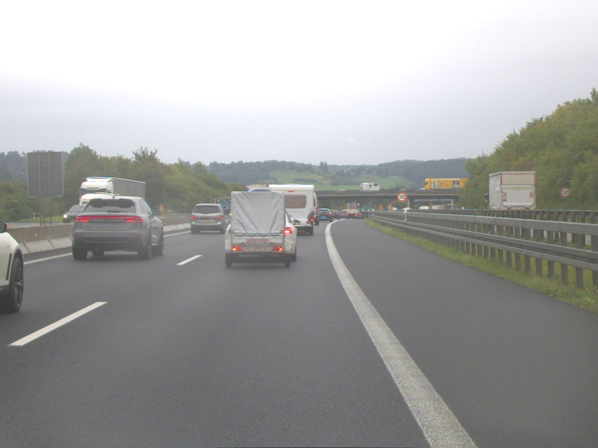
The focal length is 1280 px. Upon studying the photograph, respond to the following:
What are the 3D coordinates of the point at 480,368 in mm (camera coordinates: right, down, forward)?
(1689, 1334, 11885)

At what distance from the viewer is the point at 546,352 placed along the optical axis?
13044mm

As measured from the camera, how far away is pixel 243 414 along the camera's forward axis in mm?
9245

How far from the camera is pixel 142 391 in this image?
10561mm

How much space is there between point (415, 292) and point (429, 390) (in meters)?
11.5

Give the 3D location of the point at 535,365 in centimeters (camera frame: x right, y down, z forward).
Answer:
(224, 133, 1213)

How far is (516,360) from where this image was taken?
1226 centimetres

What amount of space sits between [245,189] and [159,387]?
18803 mm

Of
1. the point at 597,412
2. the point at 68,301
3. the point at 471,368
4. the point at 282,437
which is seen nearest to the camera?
the point at 282,437

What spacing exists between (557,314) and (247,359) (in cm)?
660

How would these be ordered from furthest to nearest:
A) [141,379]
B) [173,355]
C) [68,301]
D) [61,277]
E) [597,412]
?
[61,277] → [68,301] → [173,355] → [141,379] → [597,412]

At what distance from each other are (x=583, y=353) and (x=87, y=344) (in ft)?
17.1

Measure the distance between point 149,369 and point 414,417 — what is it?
3.33 meters

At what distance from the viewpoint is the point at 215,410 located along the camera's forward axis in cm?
942

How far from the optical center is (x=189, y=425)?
8.84 m

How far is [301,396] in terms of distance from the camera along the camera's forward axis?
397 inches

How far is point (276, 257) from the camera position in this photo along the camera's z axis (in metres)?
29.2

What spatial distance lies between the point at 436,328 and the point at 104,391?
6360 millimetres

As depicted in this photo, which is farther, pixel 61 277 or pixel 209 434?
pixel 61 277

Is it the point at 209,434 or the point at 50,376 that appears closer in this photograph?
the point at 209,434

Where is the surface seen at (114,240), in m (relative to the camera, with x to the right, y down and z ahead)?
(-4.76, 0.42, 32.99)

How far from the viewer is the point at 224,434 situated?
8.37m

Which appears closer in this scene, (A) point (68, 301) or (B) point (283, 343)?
(B) point (283, 343)
